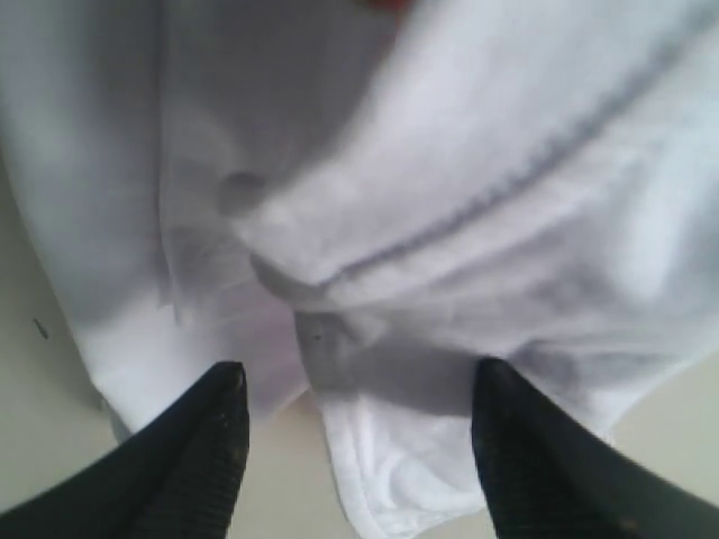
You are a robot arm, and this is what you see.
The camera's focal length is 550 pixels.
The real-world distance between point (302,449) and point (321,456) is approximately 11 millimetres.
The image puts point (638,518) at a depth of 64 millimetres.
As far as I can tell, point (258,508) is 294 millimetres from the camera.
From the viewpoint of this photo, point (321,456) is 302 millimetres away.
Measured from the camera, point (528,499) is 89 millimetres away.
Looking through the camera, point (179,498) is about 78 millimetres away.
